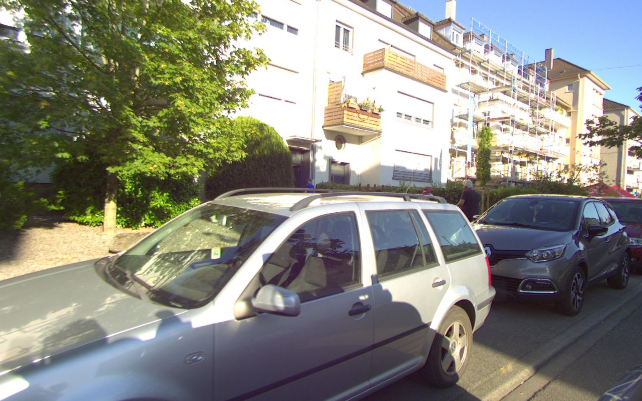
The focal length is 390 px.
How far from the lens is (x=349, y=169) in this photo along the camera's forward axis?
19.8m

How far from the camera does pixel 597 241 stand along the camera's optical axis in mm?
5600

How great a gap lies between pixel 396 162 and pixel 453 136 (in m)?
8.37

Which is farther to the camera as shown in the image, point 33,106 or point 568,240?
point 33,106

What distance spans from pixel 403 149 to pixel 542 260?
16141 millimetres

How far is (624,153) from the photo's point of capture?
197 feet

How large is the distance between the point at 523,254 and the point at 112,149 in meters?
6.90

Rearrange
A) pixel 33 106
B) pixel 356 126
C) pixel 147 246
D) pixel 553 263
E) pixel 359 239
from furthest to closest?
pixel 356 126
pixel 33 106
pixel 553 263
pixel 359 239
pixel 147 246

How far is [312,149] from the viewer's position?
59.3ft

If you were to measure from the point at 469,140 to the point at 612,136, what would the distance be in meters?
12.1

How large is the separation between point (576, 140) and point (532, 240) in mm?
44189

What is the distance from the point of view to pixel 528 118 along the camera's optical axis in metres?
31.4

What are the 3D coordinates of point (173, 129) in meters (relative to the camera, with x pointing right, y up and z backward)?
(-2.75, 1.27, -7.09)

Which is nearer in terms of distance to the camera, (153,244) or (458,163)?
(153,244)

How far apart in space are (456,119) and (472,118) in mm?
1016

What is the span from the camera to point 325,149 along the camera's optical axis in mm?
18627

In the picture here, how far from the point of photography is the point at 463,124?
27.6 meters

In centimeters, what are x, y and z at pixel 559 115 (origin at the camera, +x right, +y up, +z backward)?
(2227, 767, -3709)

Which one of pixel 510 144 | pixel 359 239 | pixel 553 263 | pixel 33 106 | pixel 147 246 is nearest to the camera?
pixel 147 246

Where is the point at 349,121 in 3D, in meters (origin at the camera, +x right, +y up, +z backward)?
(1.30, 3.46, -17.65)

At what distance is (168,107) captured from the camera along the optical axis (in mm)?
7014

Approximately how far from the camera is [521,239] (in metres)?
5.23
